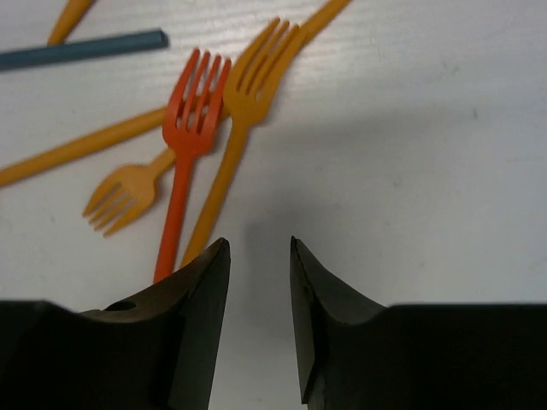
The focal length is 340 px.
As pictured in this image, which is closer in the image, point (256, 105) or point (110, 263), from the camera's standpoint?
point (256, 105)

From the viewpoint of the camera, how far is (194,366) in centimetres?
8.4

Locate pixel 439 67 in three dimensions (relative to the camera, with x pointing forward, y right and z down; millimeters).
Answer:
(153, 76, -66)

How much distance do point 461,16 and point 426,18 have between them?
0.052 feet

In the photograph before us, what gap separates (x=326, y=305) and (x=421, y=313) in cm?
4.4

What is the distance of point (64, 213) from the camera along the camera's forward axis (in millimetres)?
176

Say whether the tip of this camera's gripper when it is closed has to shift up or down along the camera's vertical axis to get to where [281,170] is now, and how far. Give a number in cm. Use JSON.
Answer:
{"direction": "up", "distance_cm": 3.6}

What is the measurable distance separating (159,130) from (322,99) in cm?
8.0

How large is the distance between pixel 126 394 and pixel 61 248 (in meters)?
0.159

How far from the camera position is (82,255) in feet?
0.601

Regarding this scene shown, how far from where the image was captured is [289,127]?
16.2 cm

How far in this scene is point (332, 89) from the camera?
156 millimetres

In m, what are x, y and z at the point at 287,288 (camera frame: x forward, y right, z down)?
(0.188, 0.008, 0.044)

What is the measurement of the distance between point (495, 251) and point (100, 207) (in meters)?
0.211

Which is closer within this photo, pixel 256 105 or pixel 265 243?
pixel 256 105

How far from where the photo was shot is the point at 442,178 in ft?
0.551

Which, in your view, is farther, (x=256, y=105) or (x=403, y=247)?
(x=403, y=247)

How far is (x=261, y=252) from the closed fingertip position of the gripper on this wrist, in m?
0.032

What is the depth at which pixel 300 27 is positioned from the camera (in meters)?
0.146

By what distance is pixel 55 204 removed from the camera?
175mm

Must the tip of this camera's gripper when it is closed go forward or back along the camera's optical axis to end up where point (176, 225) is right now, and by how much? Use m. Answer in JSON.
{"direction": "forward", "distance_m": 0.023}

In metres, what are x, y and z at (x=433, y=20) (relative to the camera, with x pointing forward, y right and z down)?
(0.147, 0.071, -0.084)

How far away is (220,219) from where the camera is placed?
176 mm

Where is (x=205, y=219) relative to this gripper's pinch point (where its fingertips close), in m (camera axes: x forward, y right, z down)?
(0.022, -0.029, -0.012)

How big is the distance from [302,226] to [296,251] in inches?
2.02
